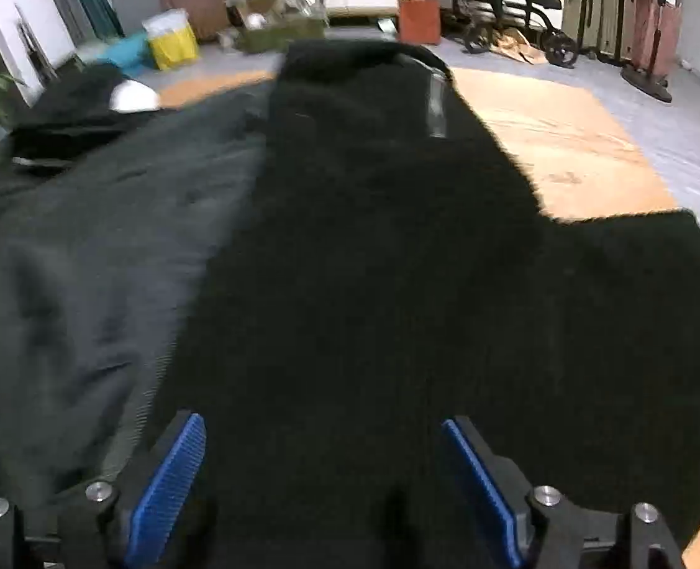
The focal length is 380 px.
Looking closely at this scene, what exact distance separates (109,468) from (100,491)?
14.0 centimetres

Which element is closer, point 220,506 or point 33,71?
point 220,506

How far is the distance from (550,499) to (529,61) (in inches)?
87.41

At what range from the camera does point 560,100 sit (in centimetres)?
44.4

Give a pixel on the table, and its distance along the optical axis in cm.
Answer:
[564, 133], 38.3 cm

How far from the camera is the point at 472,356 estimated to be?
0.648 ft

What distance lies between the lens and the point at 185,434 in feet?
0.308

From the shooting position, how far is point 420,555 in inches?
5.34

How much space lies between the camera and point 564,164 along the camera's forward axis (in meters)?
0.344

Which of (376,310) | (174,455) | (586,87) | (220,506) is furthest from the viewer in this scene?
(586,87)

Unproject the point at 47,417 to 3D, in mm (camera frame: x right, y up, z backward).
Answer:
(-190, -82, -173)

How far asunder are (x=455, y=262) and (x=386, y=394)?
0.311ft

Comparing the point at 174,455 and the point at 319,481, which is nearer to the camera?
the point at 174,455

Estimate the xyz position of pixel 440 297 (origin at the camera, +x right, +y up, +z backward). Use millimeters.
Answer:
(53, -7, -219)

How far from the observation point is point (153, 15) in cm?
195.2

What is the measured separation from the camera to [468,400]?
0.185m

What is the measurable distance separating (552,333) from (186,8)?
2.774 meters

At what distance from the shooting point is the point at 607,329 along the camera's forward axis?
20.8cm
